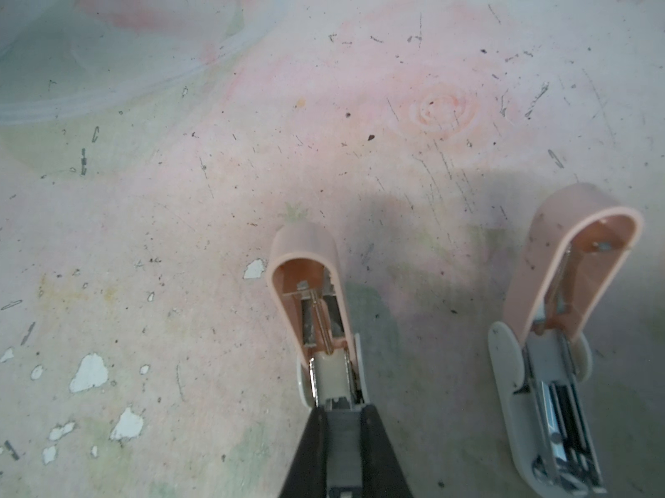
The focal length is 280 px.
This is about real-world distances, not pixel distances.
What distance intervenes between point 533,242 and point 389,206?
7.6 centimetres

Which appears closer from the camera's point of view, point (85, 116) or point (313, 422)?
point (313, 422)

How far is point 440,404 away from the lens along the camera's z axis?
0.125m

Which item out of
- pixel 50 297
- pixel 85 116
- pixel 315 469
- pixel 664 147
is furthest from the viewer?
pixel 85 116

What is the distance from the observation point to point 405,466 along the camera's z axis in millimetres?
119

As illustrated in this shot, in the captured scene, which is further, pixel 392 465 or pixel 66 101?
pixel 66 101

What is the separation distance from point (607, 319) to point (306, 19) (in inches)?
9.85

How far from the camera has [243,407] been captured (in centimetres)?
13.5

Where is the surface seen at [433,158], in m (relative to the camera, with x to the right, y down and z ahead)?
(0.059, -0.048, 0.162)

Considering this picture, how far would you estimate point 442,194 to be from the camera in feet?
0.508

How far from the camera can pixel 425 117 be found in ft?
0.561

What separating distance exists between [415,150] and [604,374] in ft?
0.449

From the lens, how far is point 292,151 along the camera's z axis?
0.578 feet

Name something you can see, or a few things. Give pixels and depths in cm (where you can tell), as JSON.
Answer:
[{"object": "staples", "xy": [342, 448], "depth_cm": 8.1}, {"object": "stapler", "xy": [306, 250]}]

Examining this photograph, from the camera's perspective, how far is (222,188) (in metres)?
0.175

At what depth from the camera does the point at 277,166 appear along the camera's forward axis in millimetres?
174

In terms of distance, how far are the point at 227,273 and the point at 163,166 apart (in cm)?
8.4

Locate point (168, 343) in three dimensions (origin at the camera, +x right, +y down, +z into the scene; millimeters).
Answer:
(-86, 47, 150)
